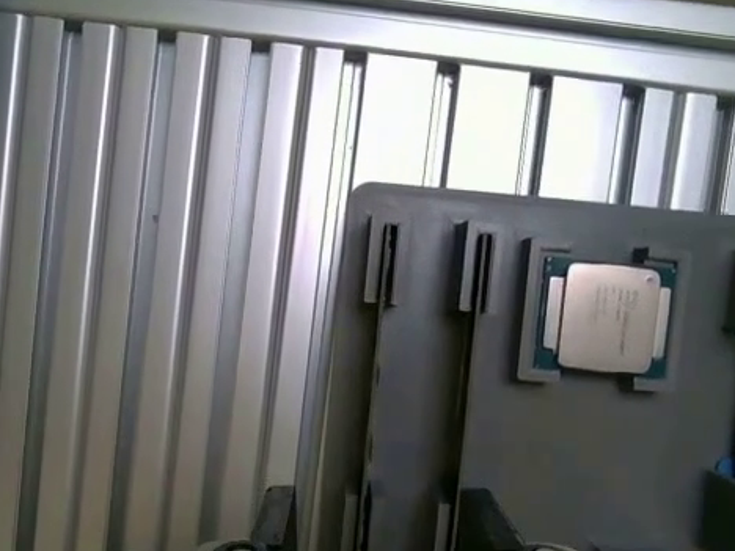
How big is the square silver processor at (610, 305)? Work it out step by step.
Physical size ≈ 4.2 cm
Edge pixels: (606, 370), (613, 265)
Size in pixels = √((613 - 606)² + (370 - 265)²) = 105 px
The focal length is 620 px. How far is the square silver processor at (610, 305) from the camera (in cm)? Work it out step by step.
Distance from the camera = focal length × physical size / size in pixels = 620 × 4.2 / 105 = 24.8 cm
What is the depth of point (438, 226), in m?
0.255
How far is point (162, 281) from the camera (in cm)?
26.5
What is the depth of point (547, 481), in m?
0.259
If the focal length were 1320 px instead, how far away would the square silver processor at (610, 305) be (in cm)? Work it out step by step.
Distance from the camera = focal length × physical size / size in pixels = 1320 × 4.2 / 105 = 52.8 cm
